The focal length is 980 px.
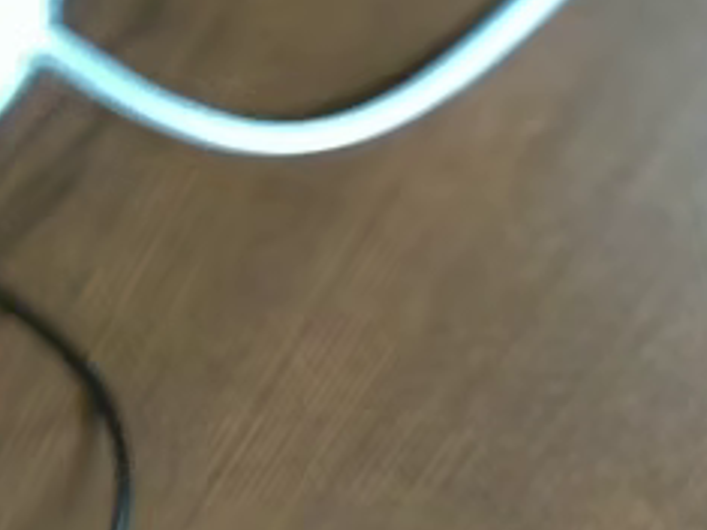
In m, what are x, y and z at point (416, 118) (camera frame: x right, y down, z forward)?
(0.016, -0.037, 0.250)

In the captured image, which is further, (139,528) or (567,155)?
(139,528)

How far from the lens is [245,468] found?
271 millimetres

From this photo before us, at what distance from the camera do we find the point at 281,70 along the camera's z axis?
0.819 feet

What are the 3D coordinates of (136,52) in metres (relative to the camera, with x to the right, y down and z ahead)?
(-0.056, -0.055, 0.251)

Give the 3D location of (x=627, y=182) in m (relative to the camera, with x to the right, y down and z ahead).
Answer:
(0.068, -0.021, 0.250)

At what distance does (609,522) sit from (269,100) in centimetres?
14.5

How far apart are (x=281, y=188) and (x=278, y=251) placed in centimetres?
1.7

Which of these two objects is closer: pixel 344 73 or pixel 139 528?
pixel 344 73

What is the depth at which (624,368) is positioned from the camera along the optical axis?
10.23 inches

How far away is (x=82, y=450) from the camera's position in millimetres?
273

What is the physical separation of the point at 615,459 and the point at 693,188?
74mm

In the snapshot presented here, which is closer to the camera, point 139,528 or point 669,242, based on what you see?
point 669,242

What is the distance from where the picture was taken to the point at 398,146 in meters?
0.252

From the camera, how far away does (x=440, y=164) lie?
0.827 ft

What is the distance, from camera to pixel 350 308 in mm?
261

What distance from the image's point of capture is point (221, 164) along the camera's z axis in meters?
0.255

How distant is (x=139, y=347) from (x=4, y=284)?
41 millimetres

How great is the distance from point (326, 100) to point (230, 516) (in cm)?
11.9

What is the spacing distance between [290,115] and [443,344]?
0.072 metres

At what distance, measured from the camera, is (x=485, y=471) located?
267mm
